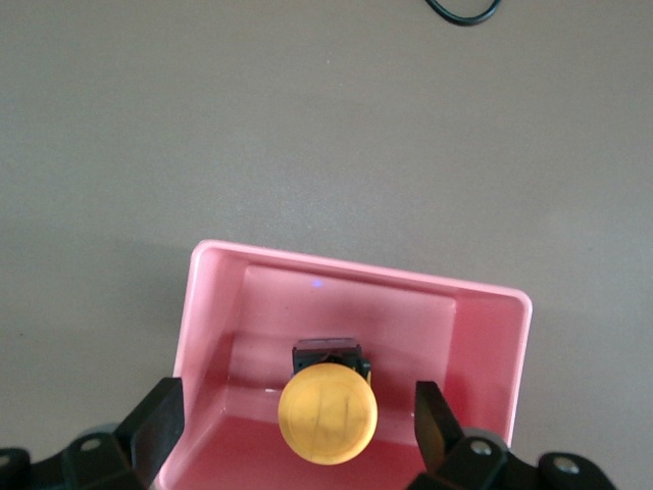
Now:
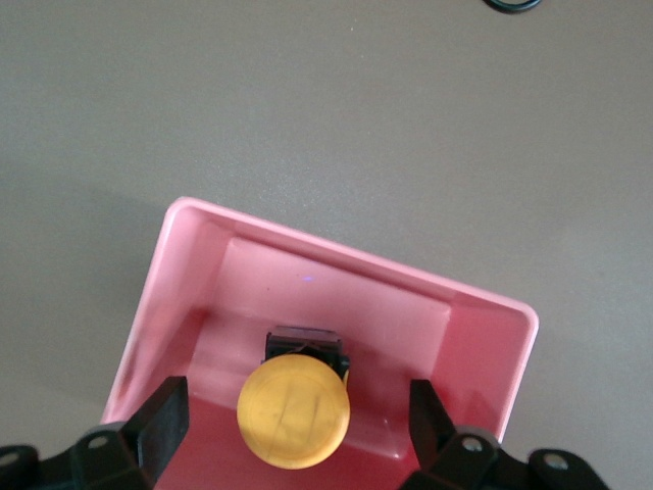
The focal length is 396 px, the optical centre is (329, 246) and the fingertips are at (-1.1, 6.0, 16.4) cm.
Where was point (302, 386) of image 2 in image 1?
[332, 391]
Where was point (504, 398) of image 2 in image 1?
[511, 377]
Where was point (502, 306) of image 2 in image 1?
[500, 295]
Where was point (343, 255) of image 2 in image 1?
[350, 270]
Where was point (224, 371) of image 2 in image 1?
[258, 387]
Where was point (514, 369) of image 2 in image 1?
[516, 351]
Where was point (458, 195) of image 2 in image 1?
[447, 197]
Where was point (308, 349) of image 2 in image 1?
[332, 357]
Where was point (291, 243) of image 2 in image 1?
[302, 265]
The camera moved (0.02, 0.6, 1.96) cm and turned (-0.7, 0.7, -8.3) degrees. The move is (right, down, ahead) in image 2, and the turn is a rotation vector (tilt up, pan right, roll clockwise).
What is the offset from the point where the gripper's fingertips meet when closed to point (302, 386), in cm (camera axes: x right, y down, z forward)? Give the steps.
In image 1: (332, 391)
Lens distortion: small
Corrected for the turn = (332, 391) rotated by (0.7, -0.7, 8.3) degrees = (307, 384)
Disparity in x = 307 − 302 = 5 px, too small to triangulate
Depth ≈ 13.2 cm
Right of the camera = (x − centre x) × depth / focal length = (302 − 329) × 13.2 / 396 = -0.9 cm
Down from the camera = (y − centre y) × depth / focal length = (386 − 246) × 13.2 / 396 = 4.7 cm
From the fingertips = (right, down, depth) − fingertips = (-0.9, 4.7, 13.2) − (-1.1, 6.0, 16.4) = (0.2, -1.3, -3.2) cm
Would closing now pinch that exact spot? maybe
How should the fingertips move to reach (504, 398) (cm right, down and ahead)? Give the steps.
In image 1: (511, 377)
Lens distortion: small
Corrected for the turn = (511, 377) rotated by (0.7, -0.7, 8.3) degrees = (484, 395)
Disparity in x = 484 − 504 = -20 px
Pixels from centre = 484 − 329 = 155 px
Depth = (focal length × move right − pixels from centre × move ahead) / disparity = (396 × 0.02 − 155 × 1.96) / (-20) = (7.92 − 303.8) / (-20) = -295.88 / (-20) = 14.8 cm
Right of the camera = (x − centre x) × depth / focal length = (504 − 329) × 14.8 / 396 = 6.5 cm
Down from the camera = (y − centre y) × depth / focal length = (398 − 246) × 14.8 / 396 = 5.7 cm
From the fingertips = (right, down, depth) − fingertips = (6.5, 5.7, 14.8) − (-1.1, 6.0, 16.4) = (7.6, -0.3, -1.6) cm
Would closing now pinch that exact spot? no
